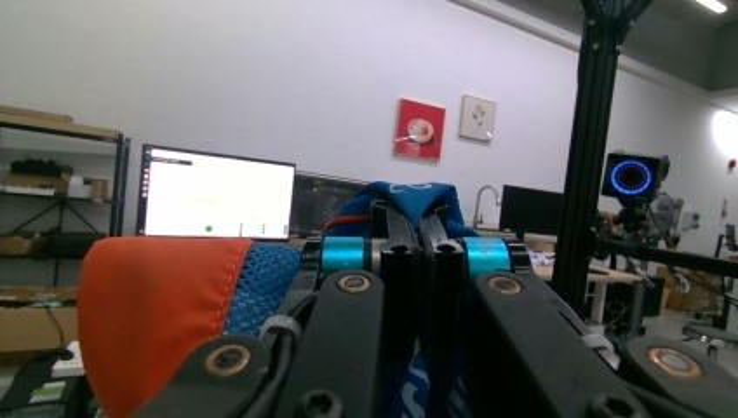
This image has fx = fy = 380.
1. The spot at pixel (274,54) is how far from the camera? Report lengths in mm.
2891 mm from the camera.
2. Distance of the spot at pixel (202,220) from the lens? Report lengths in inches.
I'd say 60.2 in.
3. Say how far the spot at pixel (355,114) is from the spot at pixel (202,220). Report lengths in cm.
My estimate is 195.8 cm.
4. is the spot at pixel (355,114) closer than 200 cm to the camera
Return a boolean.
false
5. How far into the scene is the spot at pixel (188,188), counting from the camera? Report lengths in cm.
Roughly 149.3 cm from the viewpoint.
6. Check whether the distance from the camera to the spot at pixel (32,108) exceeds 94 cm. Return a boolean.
true
